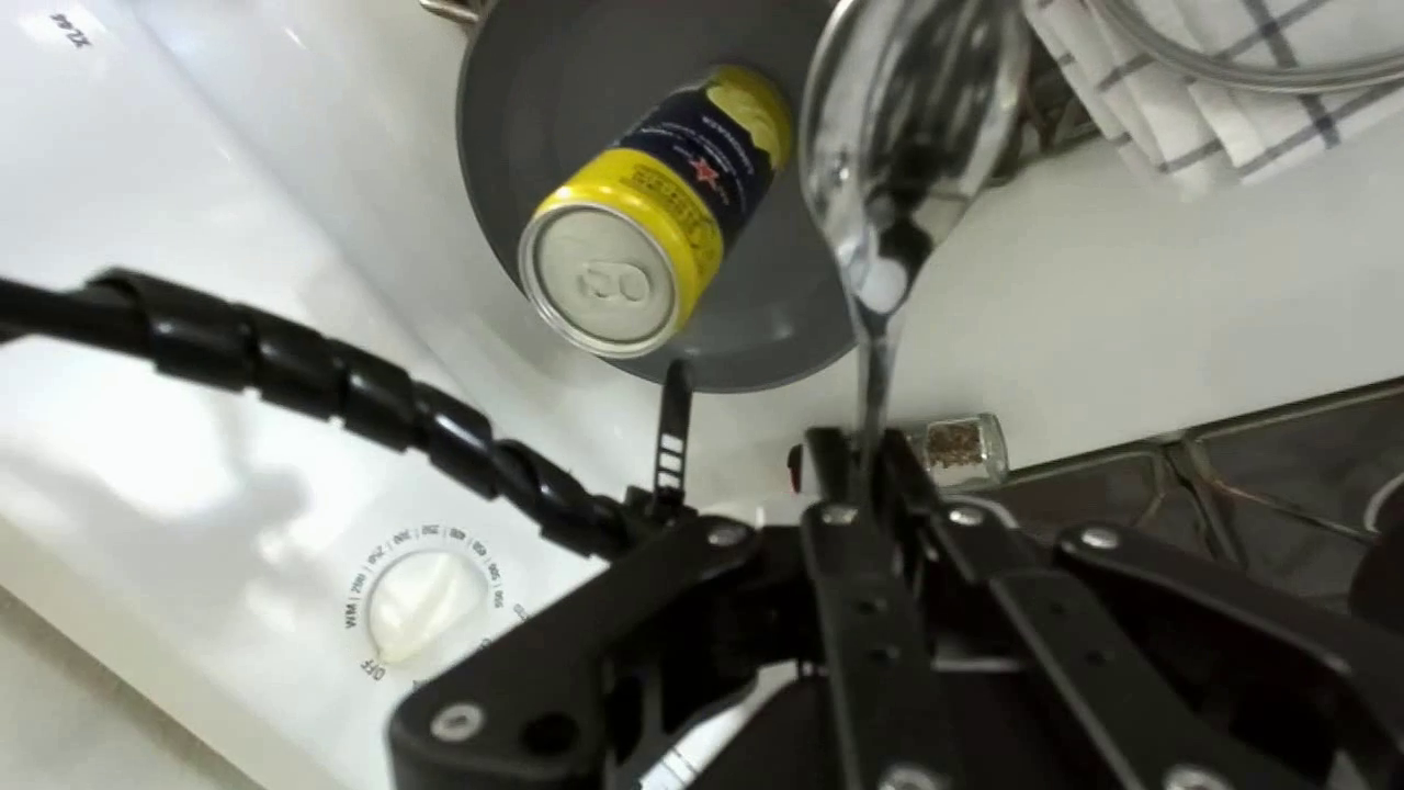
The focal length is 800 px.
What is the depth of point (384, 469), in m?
0.350
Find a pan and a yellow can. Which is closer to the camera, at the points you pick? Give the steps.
Pan: pixel (801, 291), depth ≈ 37.8 cm
Yellow can: pixel (669, 209), depth ≈ 24.3 cm
Compare the depths: 24.3 < 37.8
Answer: yellow can
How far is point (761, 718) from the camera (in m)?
0.087
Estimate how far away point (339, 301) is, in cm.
34.7
